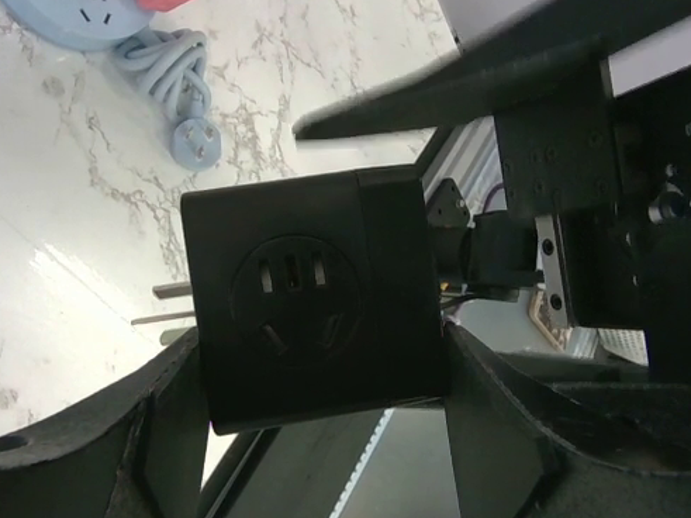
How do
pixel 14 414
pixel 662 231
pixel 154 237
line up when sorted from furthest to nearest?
pixel 154 237 > pixel 14 414 > pixel 662 231

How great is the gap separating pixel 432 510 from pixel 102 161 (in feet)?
1.806

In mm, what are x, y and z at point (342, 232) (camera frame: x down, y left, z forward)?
(-6, 1, 130)

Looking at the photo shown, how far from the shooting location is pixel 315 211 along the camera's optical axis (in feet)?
0.426

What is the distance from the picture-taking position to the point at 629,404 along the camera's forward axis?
137mm

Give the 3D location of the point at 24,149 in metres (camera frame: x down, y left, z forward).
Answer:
(-0.067, 0.196, 0.332)

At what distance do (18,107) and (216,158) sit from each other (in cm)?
12.9

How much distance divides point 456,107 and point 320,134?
4.0 centimetres

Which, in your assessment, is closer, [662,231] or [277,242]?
[277,242]

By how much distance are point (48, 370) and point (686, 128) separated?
358 mm

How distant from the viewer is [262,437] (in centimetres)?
47.9

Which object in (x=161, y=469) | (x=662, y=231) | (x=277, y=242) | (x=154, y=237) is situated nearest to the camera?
(x=161, y=469)

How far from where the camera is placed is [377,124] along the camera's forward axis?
6.31 inches

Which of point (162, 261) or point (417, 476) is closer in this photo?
point (162, 261)

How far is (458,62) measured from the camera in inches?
5.90

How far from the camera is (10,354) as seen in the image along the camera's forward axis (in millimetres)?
328

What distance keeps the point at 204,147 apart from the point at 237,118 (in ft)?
0.207

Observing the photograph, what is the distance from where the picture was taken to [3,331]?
0.325 metres

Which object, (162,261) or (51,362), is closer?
(51,362)

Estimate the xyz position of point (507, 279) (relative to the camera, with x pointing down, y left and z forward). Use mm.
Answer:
(19, -153, 525)

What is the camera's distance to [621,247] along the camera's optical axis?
0.601 ft

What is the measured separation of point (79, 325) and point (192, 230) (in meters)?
0.275

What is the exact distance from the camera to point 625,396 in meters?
0.137
